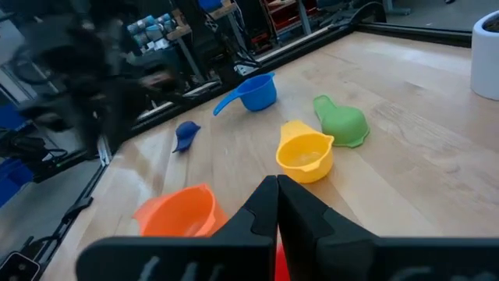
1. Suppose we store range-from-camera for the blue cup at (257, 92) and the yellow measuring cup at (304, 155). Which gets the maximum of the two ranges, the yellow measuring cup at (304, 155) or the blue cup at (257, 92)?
the blue cup
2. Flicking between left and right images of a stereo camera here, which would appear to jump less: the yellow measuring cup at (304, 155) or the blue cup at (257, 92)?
the blue cup
